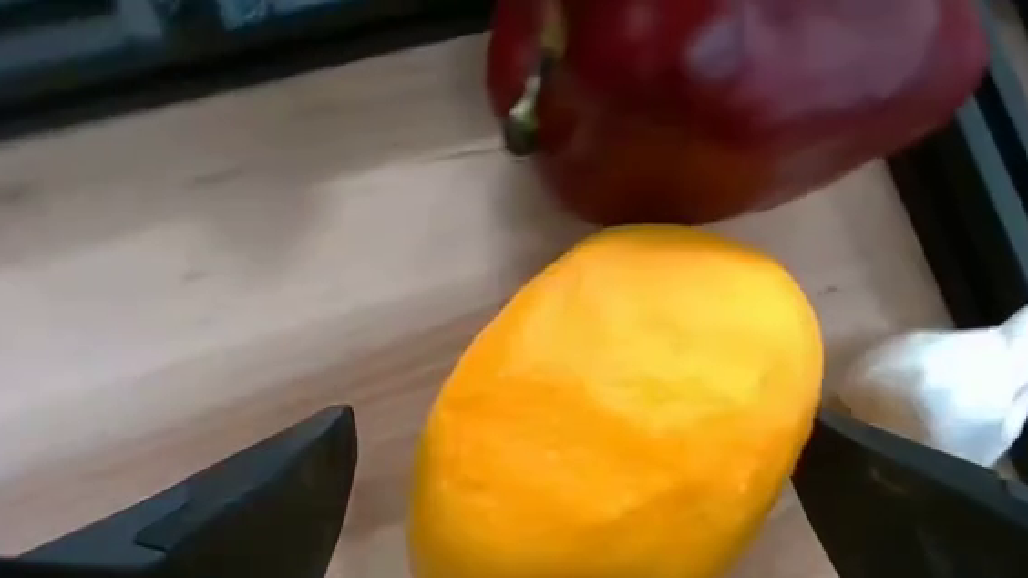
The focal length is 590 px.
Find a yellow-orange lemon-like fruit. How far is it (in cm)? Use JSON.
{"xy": [616, 429], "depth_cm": 7.9}
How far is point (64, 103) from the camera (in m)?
0.115
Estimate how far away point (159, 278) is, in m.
0.118
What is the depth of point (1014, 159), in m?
0.130
